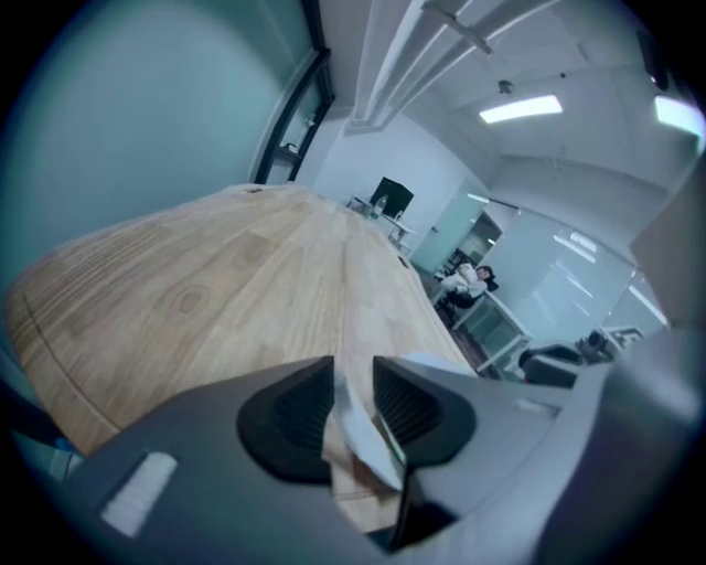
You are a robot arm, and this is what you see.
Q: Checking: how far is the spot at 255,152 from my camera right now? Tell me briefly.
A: The depth of the spot at 255,152 is 98.4 centimeters.
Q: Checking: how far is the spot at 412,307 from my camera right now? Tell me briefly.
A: The depth of the spot at 412,307 is 40.7 centimeters.
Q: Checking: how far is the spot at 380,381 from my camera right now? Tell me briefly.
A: The depth of the spot at 380,381 is 9.5 centimeters.
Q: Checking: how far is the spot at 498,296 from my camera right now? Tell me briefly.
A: The depth of the spot at 498,296 is 241.4 centimeters.
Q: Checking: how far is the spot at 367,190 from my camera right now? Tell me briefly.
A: The depth of the spot at 367,190 is 310.6 centimeters.
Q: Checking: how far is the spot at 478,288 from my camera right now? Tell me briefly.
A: The depth of the spot at 478,288 is 197.0 centimeters.
